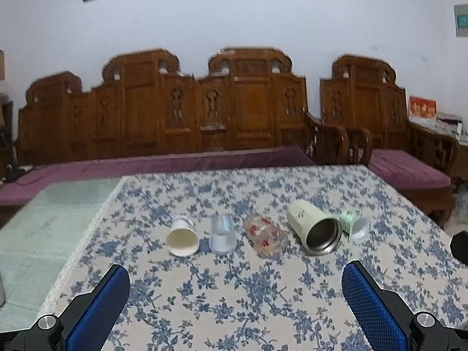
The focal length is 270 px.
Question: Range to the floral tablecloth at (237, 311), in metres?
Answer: about 0.417 metres

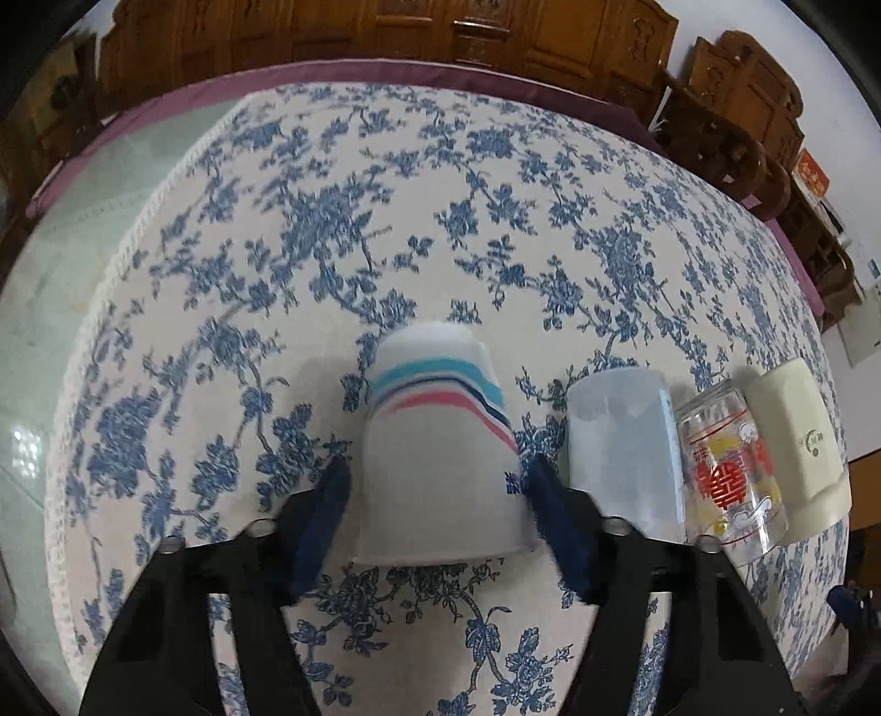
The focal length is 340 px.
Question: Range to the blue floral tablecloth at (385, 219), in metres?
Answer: about 0.212 metres

